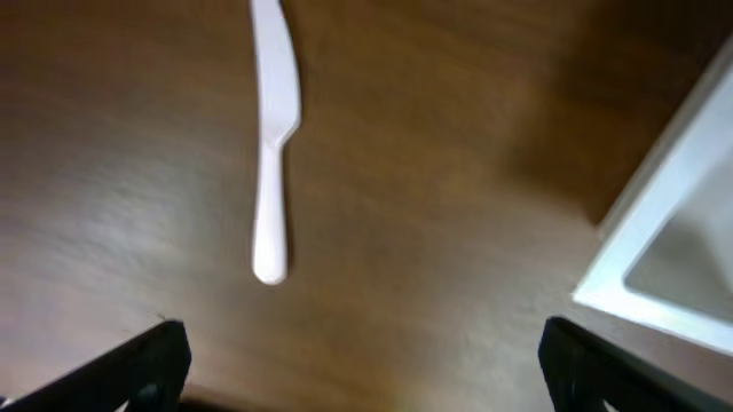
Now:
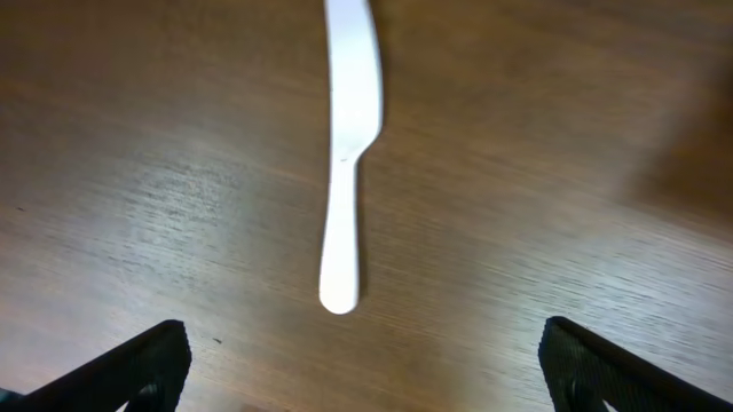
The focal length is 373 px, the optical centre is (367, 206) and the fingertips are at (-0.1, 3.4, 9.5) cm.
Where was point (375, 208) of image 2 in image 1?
[299, 188]
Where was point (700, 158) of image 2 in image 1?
[544, 146]
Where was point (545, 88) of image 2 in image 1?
[428, 90]
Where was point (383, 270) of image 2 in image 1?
[308, 244]
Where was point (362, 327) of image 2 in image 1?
[291, 296]
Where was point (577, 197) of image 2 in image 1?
[460, 176]
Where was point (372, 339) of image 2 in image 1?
[300, 306]
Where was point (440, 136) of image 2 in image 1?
[349, 127]
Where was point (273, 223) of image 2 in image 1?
[212, 203]
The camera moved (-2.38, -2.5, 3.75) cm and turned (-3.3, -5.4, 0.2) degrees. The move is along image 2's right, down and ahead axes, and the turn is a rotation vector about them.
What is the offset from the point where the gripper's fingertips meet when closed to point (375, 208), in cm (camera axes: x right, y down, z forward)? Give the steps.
In image 1: (299, 188)
Lens distortion: small
With the camera's turn undone = (299, 188) rotated by (3.3, 5.4, -0.2) degrees = (335, 167)
Disparity in y = 167 − 208 = -41 px
Pixels from centre = 167 − 206 = -39 px
Depth = (focal length × move down − pixels from centre × move ahead) / disparity = (373 × (-2.5) − (-39) × 3.75) / (-41) = (-932.5 − (-146.25)) / (-41) = -786.25 / (-41) = 19.2 cm
Right of the camera = (x − centre x) × depth / focal length = (375 − 367) × 19.2 / 373 = 0.4 cm
Down from the camera = (y − centre y) × depth / focal length = (208 − 206) × 19.2 / 373 = 0.1 cm
From the fingertips = (right, down, depth) − fingertips = (0.4, 0.1, 19.2) − (-0.1, 3.4, 9.5) = (0.5, -3.3, 9.7) cm
Would the fingertips close on that exact spot? no
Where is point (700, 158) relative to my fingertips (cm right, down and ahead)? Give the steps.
In image 1: (544, 146)
Lens distortion: small
With the camera's turn undone = (544, 146) rotated by (3.3, 5.4, -0.2) degrees = (591, 119)
Disparity in x = 591 − 700 = -109 px
Pixels from centre = 591 − 367 = 224 px
Depth = (focal length × move right − pixels from centre × move ahead) / disparity = (373 × (-2.38) − 224 × 3.75) / (-109) = (-887.74 − 840) / (-109) = -1727.74 / (-109) = 15.9 cm
Right of the camera ≈ 14.4 cm
Down from the camera ≈ -2.1 cm
From the fingertips = (right, down, depth) − fingertips = (14.4, -2.1, 15.9) − (-0.1, 3.4, 9.5) = (14.5, -5.5, 6.4) cm
Would the fingertips close on that exact spot? no
